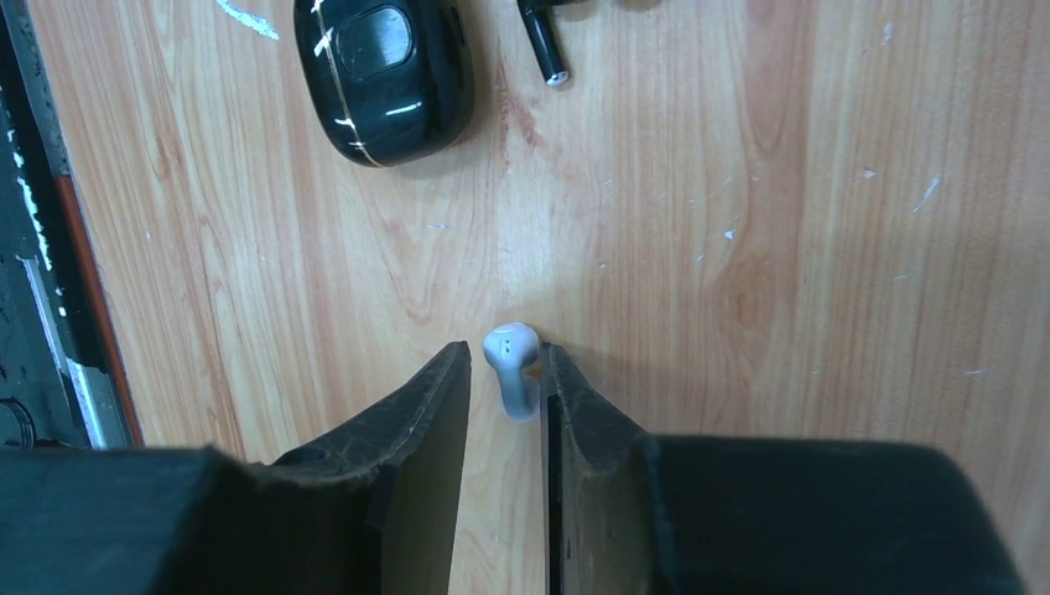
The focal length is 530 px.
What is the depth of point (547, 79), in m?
0.13
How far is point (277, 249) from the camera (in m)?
0.19
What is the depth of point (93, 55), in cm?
19.9
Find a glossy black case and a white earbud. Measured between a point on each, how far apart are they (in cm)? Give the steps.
Glossy black case: at (395, 108), depth: about 13.0 cm
White earbud: at (511, 341), depth: about 15.0 cm
Difference in the image plane: about 6.5 cm
Depth difference = 15.0 - 13.0 = 2.0 cm
Total distance = sqrt(difference in the image plane^2 + depth difference^2) = sqrt(6.5^2 + 2.0^2) = 6.8 cm
